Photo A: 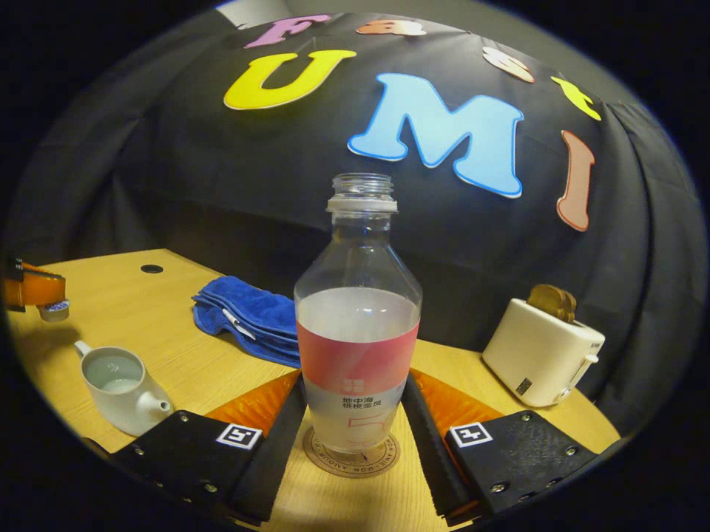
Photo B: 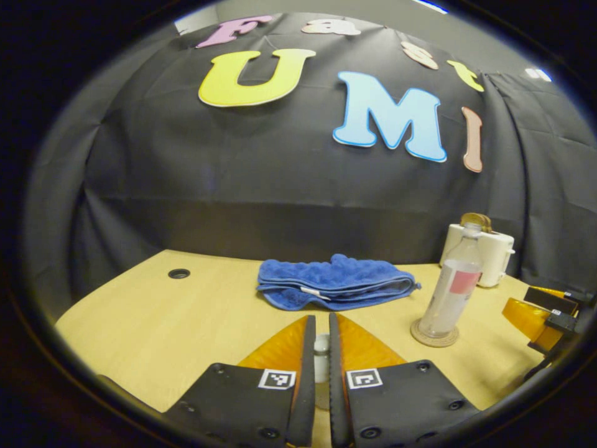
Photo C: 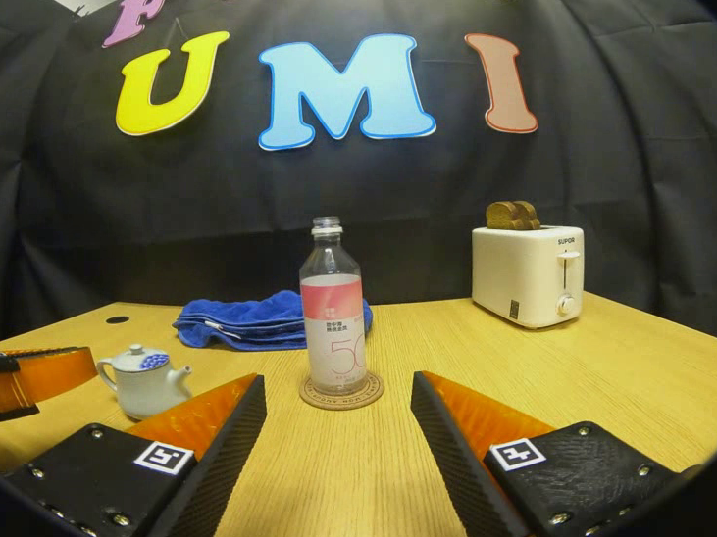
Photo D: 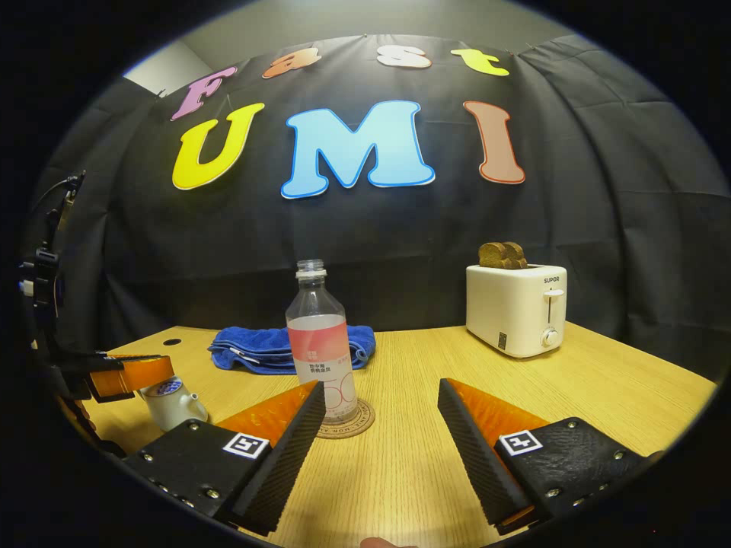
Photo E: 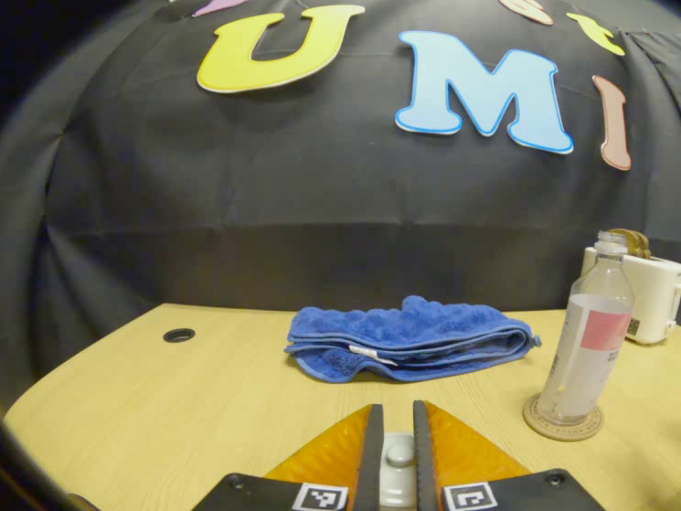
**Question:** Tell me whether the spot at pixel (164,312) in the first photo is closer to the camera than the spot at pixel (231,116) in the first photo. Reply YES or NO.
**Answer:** YES

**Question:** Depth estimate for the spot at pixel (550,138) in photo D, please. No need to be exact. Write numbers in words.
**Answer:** forty-five centimetres

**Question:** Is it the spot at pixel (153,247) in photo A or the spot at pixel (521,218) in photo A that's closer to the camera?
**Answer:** the spot at pixel (521,218) in photo A

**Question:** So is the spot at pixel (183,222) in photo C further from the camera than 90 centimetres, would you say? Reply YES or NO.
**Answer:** NO

